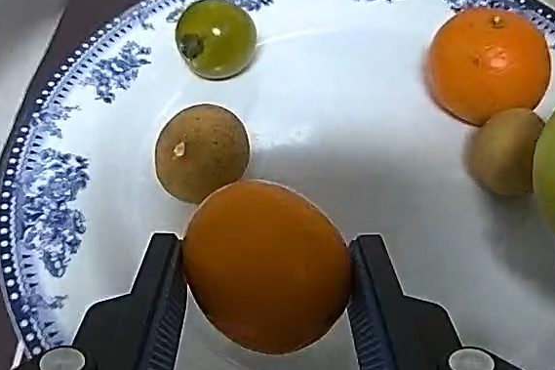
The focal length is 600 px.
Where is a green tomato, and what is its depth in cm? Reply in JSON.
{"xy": [216, 38], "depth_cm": 19.5}
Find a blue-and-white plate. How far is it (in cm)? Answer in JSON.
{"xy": [116, 61], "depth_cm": 20.4}
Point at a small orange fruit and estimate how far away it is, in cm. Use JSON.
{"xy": [267, 266], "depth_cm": 10.1}
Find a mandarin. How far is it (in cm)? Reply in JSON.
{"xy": [491, 63], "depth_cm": 17.4}
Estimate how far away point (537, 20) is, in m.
0.215
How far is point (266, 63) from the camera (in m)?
0.210
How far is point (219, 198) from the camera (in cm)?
11.4
